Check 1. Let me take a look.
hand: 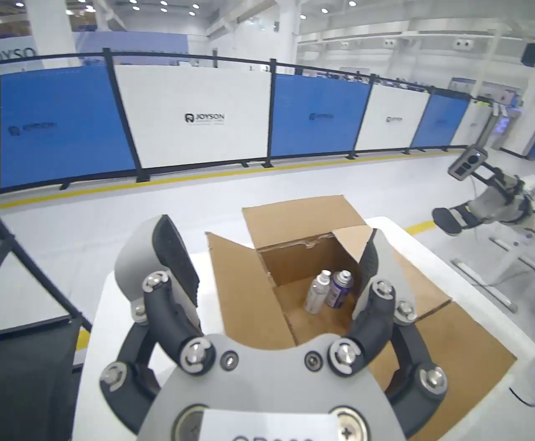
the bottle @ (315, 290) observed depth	0.42 m
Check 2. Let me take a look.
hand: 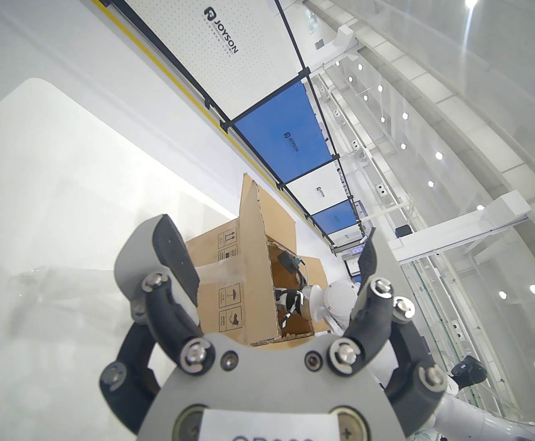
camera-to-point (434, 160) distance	5.29 m
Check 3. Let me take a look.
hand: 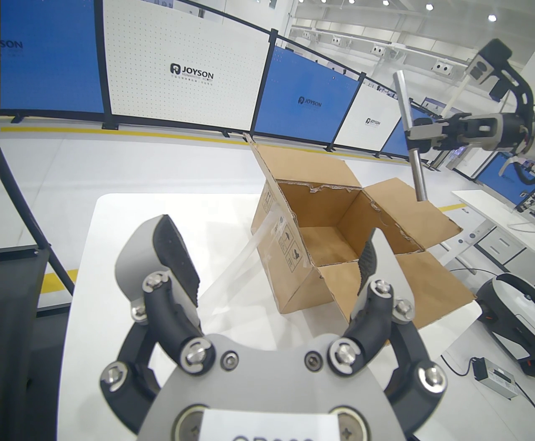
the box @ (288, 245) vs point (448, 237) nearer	the box @ (288, 245)
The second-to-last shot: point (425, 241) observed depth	5.35 m
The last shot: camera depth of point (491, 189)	4.53 m
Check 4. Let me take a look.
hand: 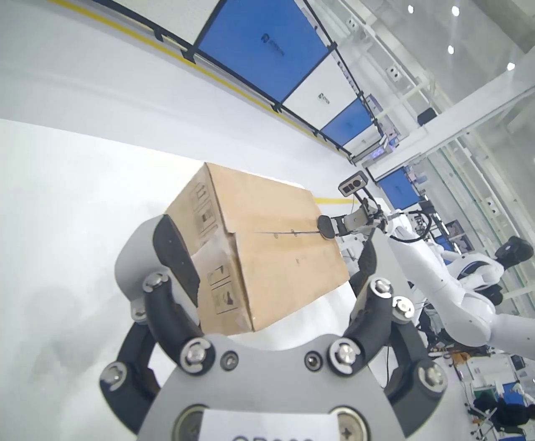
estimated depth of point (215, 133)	1.74 m
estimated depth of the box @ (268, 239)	0.31 m
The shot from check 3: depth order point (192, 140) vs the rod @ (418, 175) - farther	point (192, 140)
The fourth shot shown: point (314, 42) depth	2.30 m
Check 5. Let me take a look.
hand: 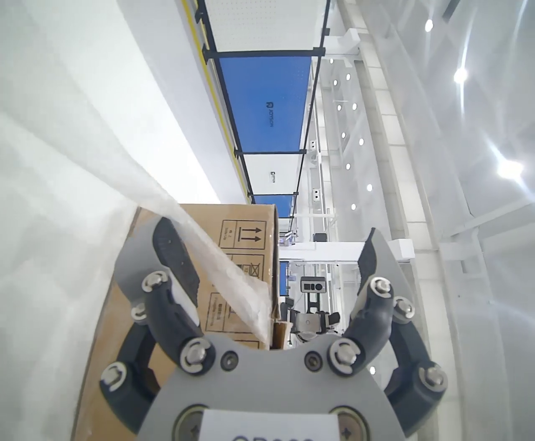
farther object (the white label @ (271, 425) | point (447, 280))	point (447, 280)
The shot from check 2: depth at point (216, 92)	2.13 m
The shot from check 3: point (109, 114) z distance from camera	1.84 m
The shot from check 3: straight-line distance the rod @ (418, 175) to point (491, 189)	6.68 m
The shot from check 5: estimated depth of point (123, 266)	0.08 m
